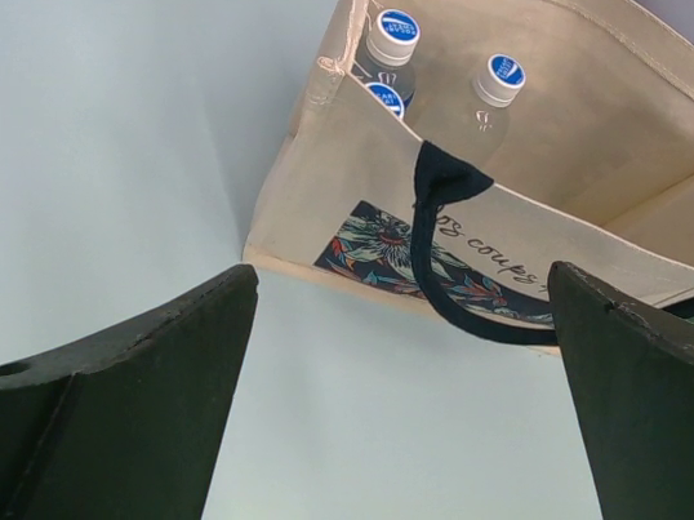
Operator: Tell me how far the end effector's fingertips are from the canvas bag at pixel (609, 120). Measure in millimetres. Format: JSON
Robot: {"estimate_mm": 330}
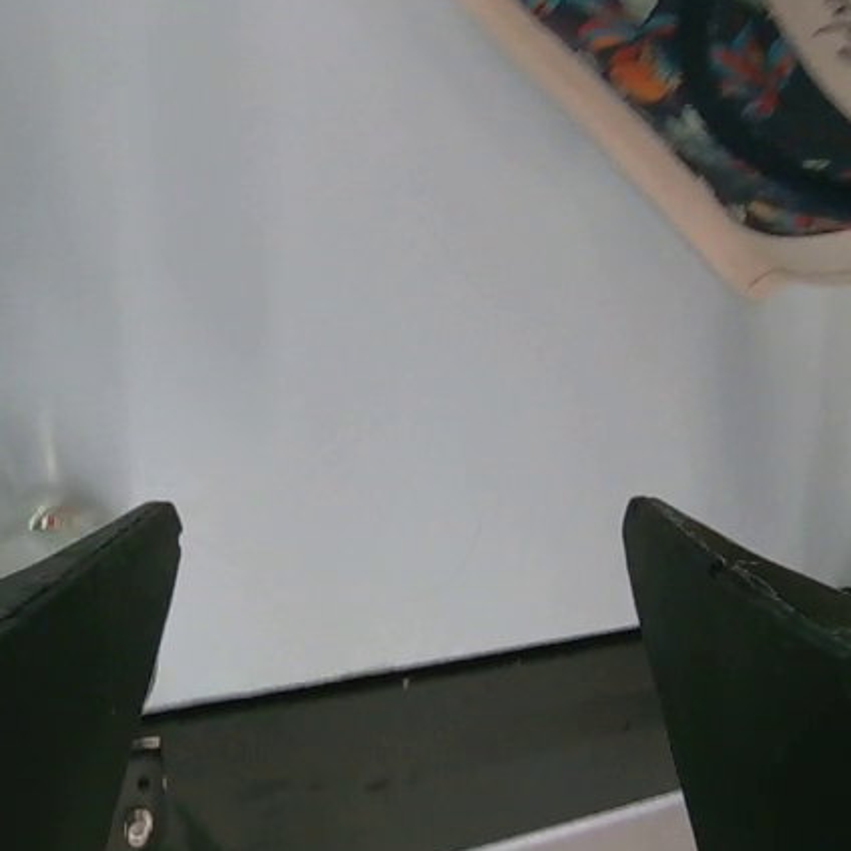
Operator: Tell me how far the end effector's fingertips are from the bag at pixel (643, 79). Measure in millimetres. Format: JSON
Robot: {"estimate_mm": 287}
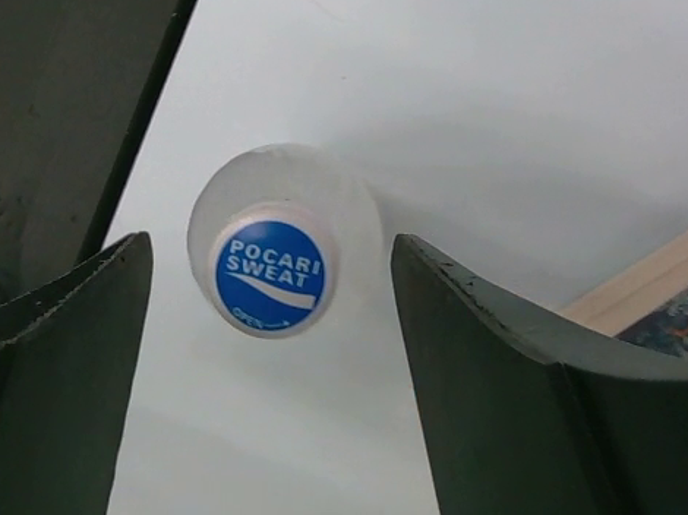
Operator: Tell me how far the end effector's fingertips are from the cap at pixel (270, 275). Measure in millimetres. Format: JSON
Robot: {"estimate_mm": 25}
